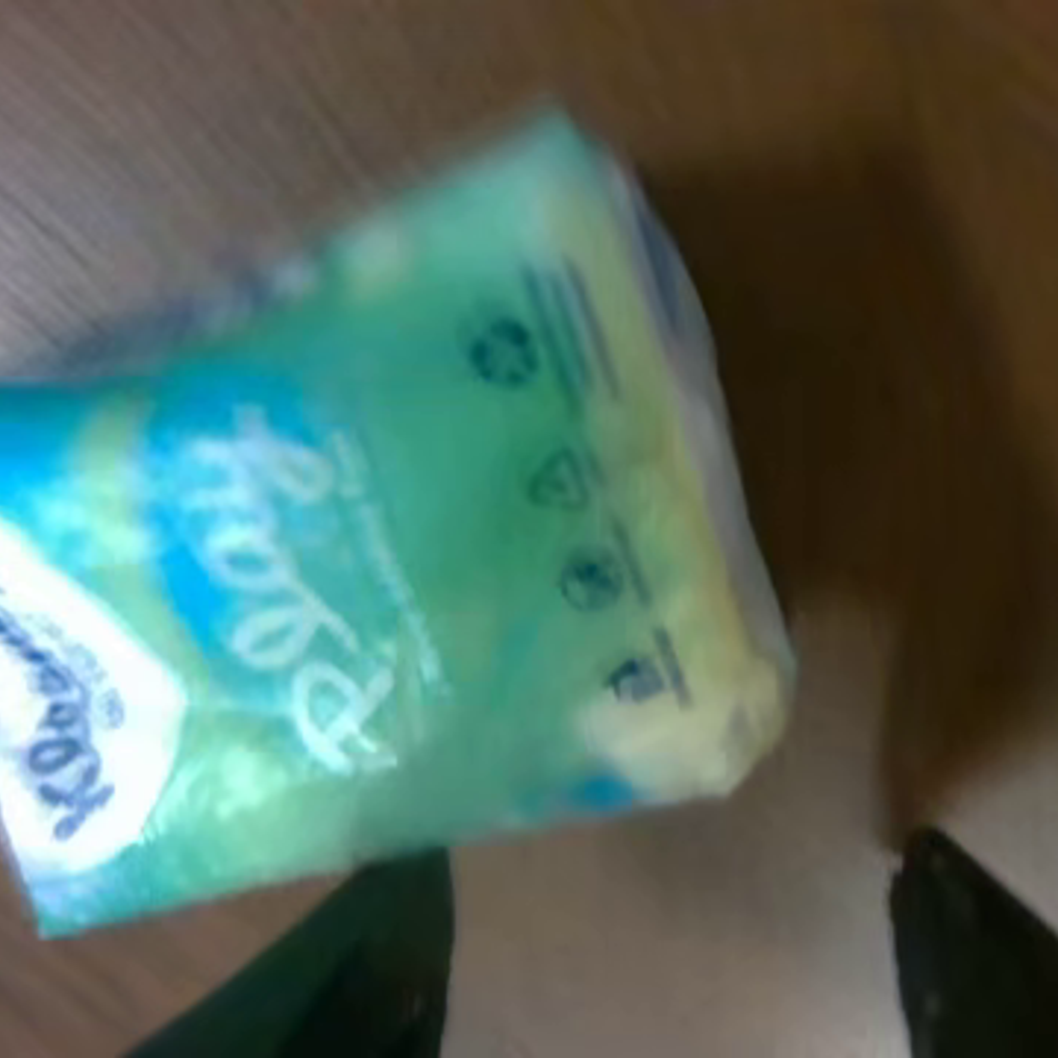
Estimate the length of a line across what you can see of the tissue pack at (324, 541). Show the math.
Actual span ≈ 4.6 cm
Edge pixels: (220, 311), (459, 838)
Span in the image = sqrt((459 - 220)^2 + (838 - 311)^2) = 579 px
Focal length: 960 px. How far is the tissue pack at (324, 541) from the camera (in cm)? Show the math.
Depth = focal length * actual span / span in the image = 960 * 4.6 / 579 = 7.6 cm
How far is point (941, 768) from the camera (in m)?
0.100
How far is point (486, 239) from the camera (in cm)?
6.8
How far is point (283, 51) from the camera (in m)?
0.094
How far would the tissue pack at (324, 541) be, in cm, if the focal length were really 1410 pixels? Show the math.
Depth = focal length * actual span / span in the image = 1410 * 4.6 / 579 = 11.2 cm
